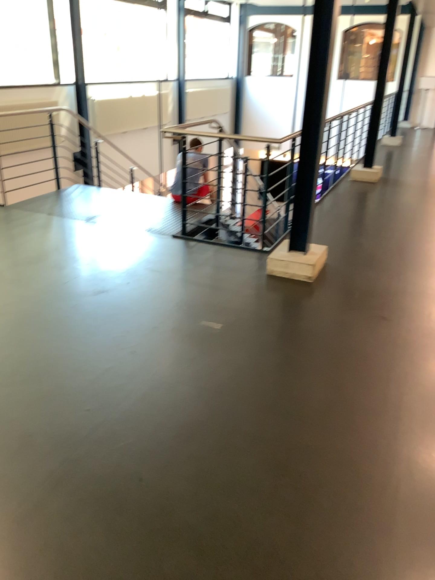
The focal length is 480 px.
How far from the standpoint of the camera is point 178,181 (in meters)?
4.61

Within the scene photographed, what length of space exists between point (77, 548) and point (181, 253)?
9.44 ft

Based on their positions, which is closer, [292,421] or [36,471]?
[36,471]

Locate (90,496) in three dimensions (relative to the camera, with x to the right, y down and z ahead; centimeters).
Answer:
(-49, 82, 186)

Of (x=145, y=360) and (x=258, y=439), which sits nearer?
(x=258, y=439)

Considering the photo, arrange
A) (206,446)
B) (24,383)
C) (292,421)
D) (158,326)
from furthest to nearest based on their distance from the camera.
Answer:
(158,326) > (24,383) > (292,421) > (206,446)

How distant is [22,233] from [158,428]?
3206mm

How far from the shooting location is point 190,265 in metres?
4.06

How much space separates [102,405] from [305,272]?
6.63 ft

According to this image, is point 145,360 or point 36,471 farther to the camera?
point 145,360

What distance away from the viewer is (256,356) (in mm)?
2826

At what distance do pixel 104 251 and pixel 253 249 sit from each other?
1.34m

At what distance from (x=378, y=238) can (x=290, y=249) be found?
1320mm

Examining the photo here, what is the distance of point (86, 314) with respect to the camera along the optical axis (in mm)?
3209

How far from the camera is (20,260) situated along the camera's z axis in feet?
13.3

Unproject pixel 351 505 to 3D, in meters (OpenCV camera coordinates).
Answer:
(0.52, 0.86, 1.87)

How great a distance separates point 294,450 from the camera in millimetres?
2117

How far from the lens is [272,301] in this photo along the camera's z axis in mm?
3488

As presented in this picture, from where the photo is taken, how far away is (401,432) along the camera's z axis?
7.35 ft

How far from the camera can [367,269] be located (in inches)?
161

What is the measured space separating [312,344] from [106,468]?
1.47 meters

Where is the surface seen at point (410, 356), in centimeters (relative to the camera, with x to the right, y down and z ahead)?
(114, 43, 285)

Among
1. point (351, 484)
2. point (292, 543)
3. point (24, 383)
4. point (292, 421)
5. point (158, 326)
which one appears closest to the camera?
point (292, 543)
